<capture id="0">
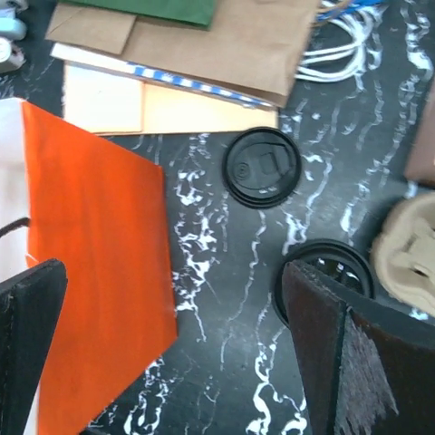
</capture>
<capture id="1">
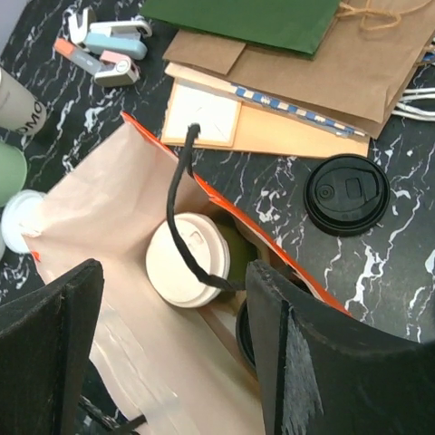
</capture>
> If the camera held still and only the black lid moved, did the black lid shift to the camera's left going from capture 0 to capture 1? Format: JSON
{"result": "no"}
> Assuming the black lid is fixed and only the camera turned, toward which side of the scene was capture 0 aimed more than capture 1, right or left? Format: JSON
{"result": "right"}
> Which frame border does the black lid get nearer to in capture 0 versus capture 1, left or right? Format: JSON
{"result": "left"}
